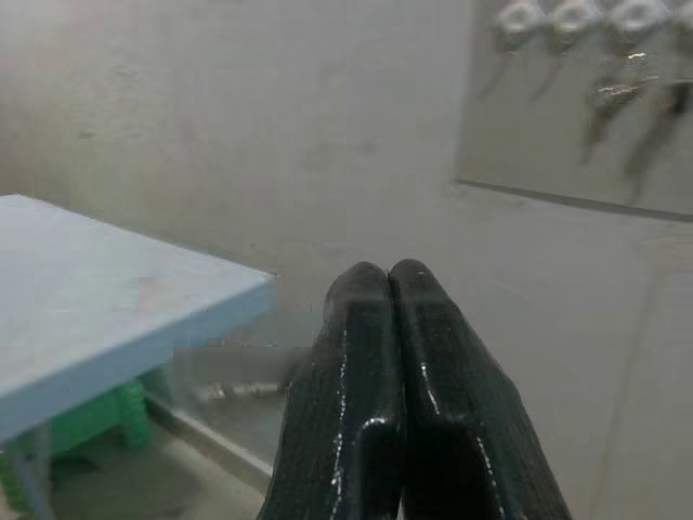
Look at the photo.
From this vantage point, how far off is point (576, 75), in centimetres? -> 49.5 centimetres
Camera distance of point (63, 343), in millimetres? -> 411 millimetres
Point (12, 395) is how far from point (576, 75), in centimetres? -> 63.4 centimetres
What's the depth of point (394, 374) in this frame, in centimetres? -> 6.3 centimetres
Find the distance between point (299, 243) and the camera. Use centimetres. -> 82.1 centimetres
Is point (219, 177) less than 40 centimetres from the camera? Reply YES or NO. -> NO
